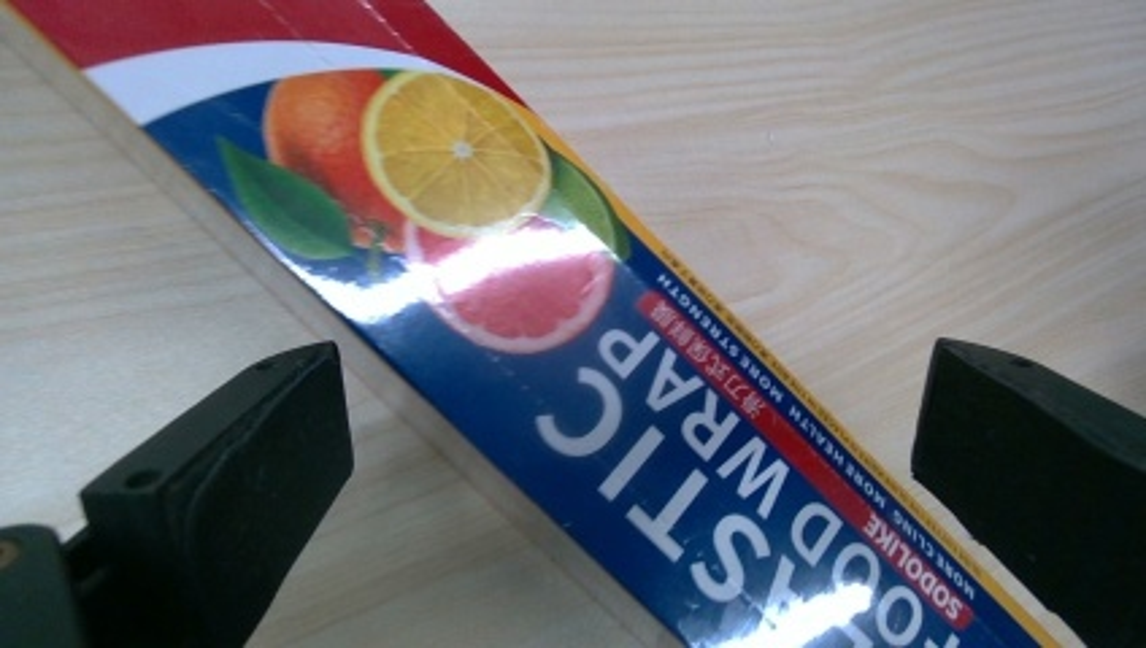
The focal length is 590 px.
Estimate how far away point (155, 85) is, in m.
0.085
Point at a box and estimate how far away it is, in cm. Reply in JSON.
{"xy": [406, 193], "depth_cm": 9.3}
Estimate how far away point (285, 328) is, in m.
0.132
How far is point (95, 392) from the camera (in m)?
0.118
